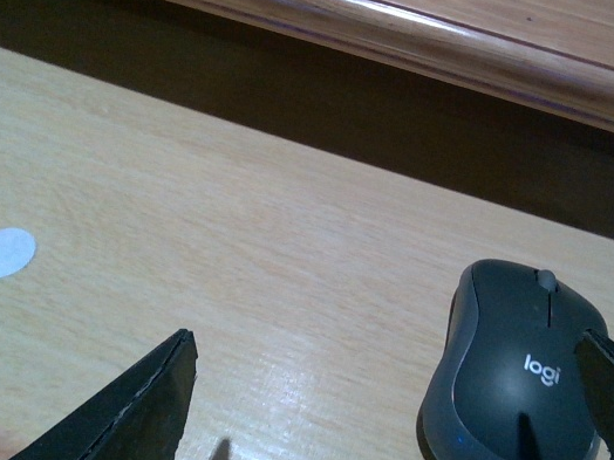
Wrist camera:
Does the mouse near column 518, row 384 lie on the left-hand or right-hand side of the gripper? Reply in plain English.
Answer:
Pretty sure it's right.
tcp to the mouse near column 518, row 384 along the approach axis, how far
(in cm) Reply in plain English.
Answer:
2.7 centimetres forward.
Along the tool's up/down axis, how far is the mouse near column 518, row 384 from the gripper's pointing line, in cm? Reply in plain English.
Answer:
I'd say 4.0 centimetres down.
